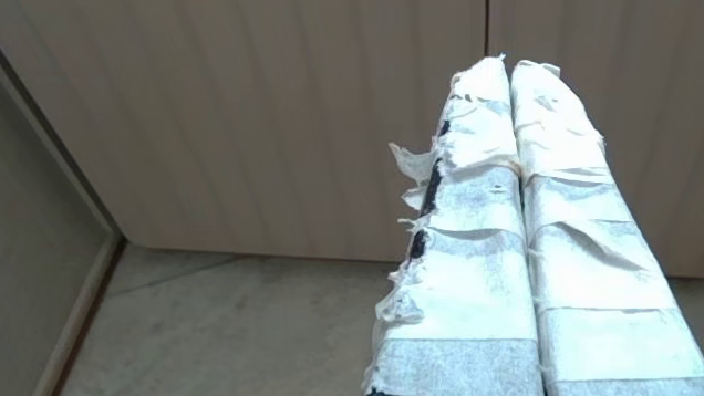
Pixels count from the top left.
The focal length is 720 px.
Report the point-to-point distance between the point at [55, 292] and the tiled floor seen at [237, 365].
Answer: 22.1 cm or so.
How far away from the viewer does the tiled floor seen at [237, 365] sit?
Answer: It's 88.9 cm away.
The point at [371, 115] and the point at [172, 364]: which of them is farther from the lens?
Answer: Probably the point at [172, 364].
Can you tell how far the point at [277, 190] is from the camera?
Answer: Close to 79.2 cm.
